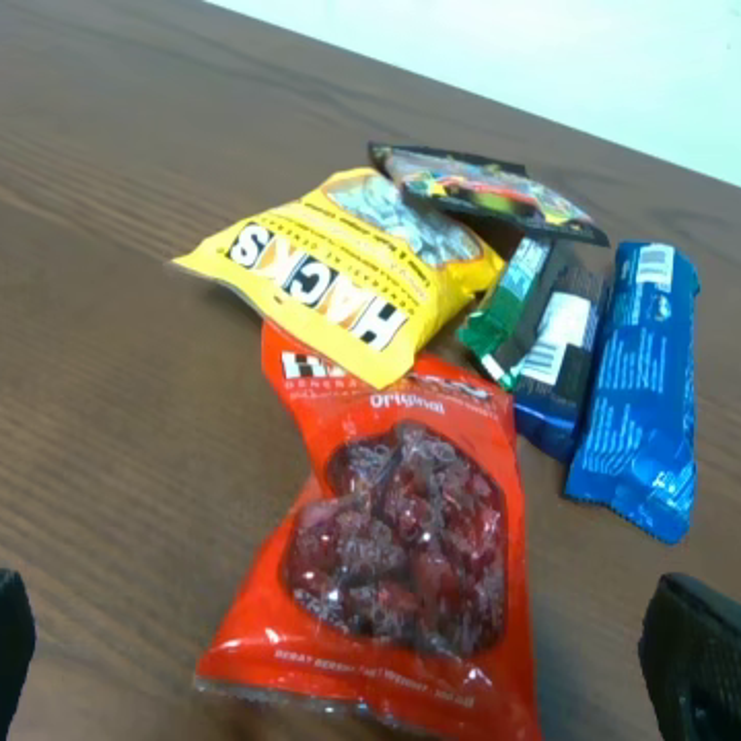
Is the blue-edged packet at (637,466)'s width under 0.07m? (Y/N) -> Y
